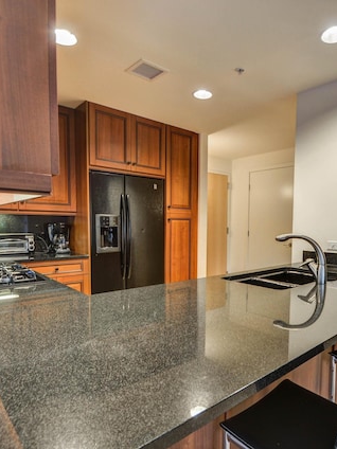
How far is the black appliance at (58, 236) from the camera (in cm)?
309.2
